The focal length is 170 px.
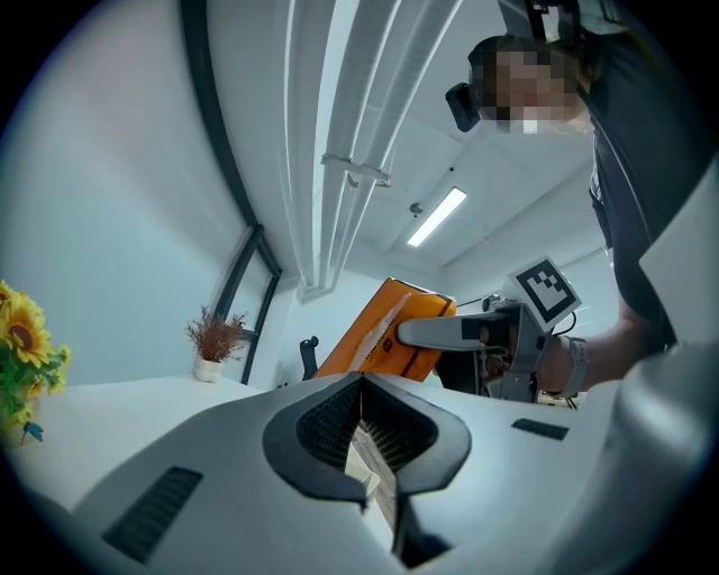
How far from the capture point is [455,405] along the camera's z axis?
6.0cm

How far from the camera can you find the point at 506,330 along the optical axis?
0.127m

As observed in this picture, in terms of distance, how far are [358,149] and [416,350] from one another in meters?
2.506

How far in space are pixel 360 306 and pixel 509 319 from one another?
3176mm

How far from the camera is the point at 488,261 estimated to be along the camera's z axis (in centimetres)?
293.4

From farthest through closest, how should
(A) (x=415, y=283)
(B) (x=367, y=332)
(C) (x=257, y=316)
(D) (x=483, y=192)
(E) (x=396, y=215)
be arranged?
(A) (x=415, y=283) > (E) (x=396, y=215) > (D) (x=483, y=192) > (C) (x=257, y=316) > (B) (x=367, y=332)

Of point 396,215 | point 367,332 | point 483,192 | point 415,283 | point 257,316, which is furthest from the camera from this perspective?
point 415,283

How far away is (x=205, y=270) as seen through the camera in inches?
33.35

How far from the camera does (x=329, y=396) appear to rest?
0.248ft

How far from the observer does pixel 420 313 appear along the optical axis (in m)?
0.168

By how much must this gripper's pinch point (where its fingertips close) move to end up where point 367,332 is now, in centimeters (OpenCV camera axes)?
(0.1, -0.7, 6.2)

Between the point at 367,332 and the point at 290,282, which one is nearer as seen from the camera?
the point at 367,332

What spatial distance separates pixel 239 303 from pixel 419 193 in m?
2.820

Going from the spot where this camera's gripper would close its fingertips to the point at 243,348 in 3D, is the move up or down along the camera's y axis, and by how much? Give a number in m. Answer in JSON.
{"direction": "down", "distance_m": 0.620}

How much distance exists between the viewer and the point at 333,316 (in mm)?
3092

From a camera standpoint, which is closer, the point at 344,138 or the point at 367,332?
the point at 367,332

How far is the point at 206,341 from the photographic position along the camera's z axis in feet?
1.487

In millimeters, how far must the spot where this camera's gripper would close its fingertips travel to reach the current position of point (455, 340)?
83

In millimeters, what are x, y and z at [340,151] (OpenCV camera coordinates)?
(-106, -807, 835)

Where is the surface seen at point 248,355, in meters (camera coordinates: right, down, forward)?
(-1.297, 0.793, 1.723)

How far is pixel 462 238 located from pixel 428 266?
1.132 metres

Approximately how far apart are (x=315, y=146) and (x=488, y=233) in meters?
3.425

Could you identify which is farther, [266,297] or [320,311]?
[320,311]

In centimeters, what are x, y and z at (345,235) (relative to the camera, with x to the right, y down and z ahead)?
(-13.3, -51.9, 161.3)

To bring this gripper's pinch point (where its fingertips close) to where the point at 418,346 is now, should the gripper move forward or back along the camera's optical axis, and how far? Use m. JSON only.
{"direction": "forward", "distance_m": 0.044}

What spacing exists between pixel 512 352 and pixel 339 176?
121.7cm

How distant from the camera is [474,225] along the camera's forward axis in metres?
2.728
